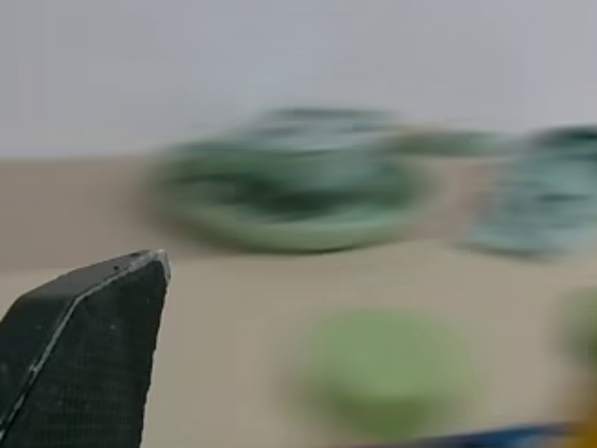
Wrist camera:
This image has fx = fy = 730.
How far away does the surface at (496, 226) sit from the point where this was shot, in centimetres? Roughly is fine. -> 50
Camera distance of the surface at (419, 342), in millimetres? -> 156
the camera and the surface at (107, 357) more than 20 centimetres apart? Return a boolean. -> false
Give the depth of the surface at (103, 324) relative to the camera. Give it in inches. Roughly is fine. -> 3
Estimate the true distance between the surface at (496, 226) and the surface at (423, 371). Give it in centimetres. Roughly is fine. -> 36
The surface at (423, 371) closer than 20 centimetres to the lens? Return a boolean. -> true
